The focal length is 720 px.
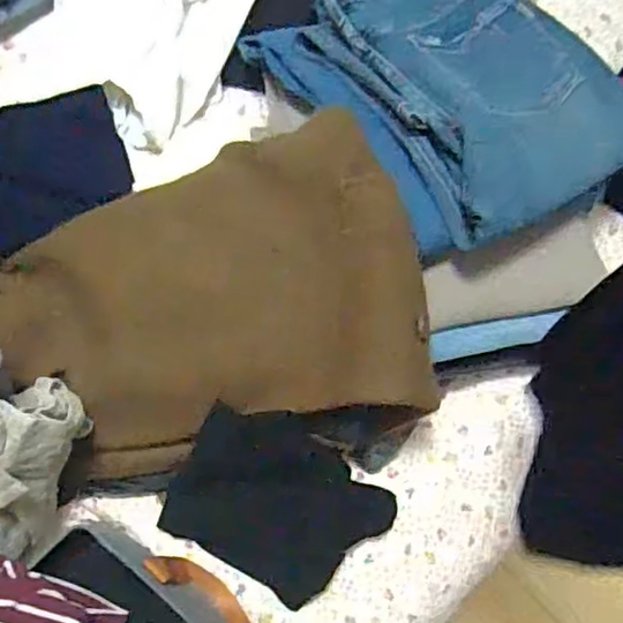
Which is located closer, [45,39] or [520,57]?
[520,57]

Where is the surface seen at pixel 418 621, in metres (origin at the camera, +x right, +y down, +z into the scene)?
(0.129, 0.373, 0.828)

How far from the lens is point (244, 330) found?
2.579 feet

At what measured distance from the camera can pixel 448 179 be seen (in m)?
0.74

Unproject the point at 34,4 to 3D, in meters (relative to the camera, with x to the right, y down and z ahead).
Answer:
(-0.353, -0.381, 0.954)

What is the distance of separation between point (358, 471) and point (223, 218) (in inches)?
12.55

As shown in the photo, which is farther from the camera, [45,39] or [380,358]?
[45,39]

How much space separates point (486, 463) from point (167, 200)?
47.6 centimetres

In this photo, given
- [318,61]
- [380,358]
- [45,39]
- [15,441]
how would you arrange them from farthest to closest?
[45,39]
[318,61]
[380,358]
[15,441]

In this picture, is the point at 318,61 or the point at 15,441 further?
the point at 318,61

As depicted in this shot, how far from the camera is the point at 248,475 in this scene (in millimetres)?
785

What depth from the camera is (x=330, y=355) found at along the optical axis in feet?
2.50

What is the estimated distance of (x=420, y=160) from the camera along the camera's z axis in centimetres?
75.5

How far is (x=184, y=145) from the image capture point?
0.90 metres

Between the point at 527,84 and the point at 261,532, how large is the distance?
1.784 ft

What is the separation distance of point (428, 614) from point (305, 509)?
0.21 meters

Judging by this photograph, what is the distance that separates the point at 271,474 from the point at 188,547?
0.13m

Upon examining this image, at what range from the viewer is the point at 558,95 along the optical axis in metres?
0.79

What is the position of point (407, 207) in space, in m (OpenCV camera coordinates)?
(0.094, -0.100, 0.759)

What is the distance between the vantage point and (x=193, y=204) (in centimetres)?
78.7

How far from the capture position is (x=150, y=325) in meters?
0.79

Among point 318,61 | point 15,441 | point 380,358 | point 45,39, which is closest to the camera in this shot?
point 15,441

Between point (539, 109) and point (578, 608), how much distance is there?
1.03 m
